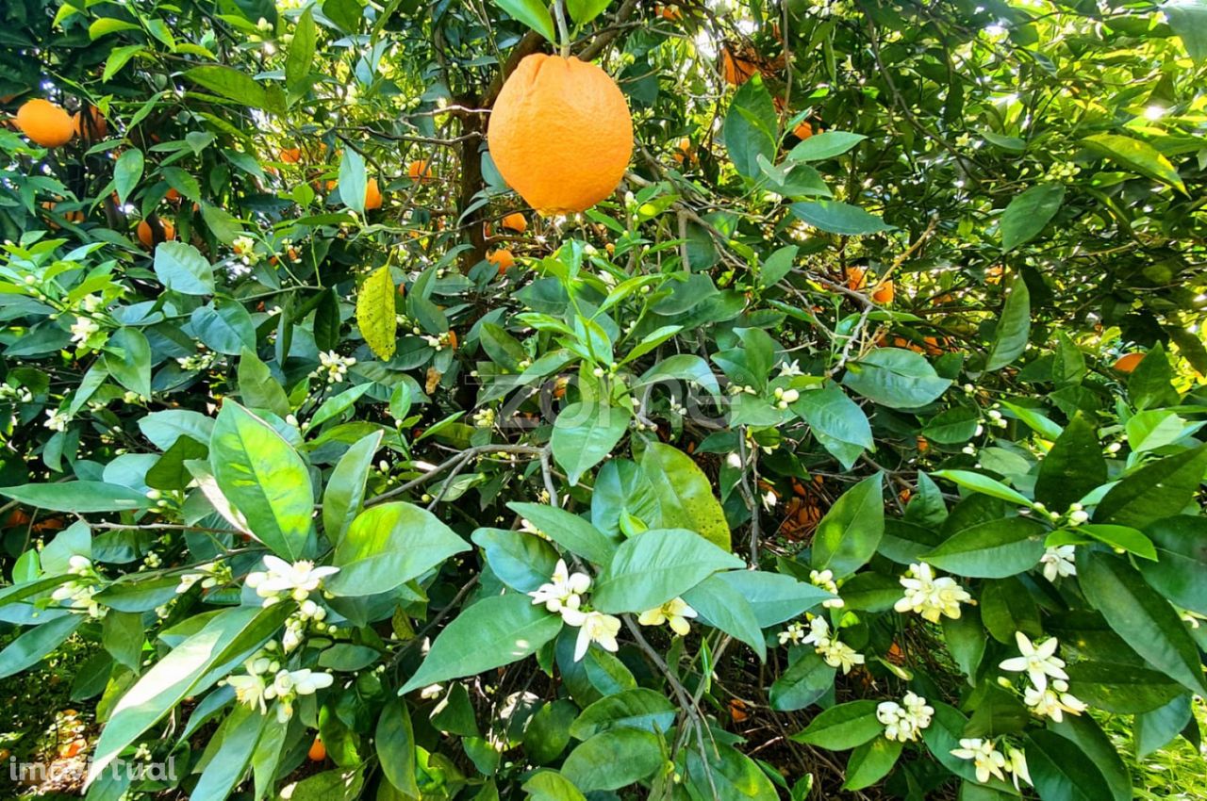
<question>What length does the white flower at x=288, y=580 have, in metres? Roughly is fine. Just the number.</question>
<answer>0.04</answer>
<question>Any idea how wide the yellowing leaf at x=378, y=314 is, in metres? Roughly is fine. Just the number.</question>
<answer>0.03</answer>
<question>Identify the larger of the yellowing leaf at x=378, y=314 and the flower cluster at x=573, y=612.</question>
<answer>yellowing leaf</answer>
